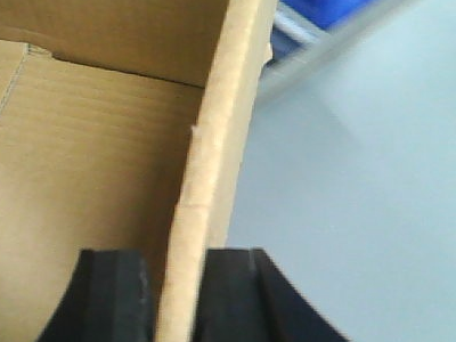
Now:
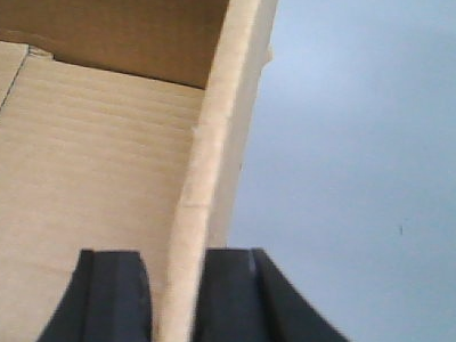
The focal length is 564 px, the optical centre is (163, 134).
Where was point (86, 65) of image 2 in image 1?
[87, 64]
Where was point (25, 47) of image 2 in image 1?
[25, 45]
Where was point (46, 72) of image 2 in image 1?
[45, 70]
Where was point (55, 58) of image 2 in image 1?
[54, 57]
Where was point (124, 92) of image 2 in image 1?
[126, 91]
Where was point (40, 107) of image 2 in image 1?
[41, 106]
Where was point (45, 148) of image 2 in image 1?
[46, 147]
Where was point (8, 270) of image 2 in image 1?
[9, 269]
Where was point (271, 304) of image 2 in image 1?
on the gripper
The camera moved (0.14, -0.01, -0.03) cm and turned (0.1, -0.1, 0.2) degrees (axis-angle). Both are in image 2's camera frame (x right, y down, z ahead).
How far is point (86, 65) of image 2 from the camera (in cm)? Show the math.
Same point in image 1: (87, 64)
Lens distortion: small
Without the rotation = (87, 64) rotated by (-0.1, 0.1, -0.2) degrees = (88, 65)
Disparity in x = 88 - 86 = 2 px, too small to triangulate
Depth ~ 34.7 cm
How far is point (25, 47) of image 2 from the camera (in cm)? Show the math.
Same point in image 1: (25, 45)
Lens distortion: small
Without the rotation = (25, 45) rotated by (-0.1, 0.1, -0.2) degrees = (26, 47)
Disparity in x = 26 - 25 = 1 px, too small to triangulate
Depth ~ 34.7 cm
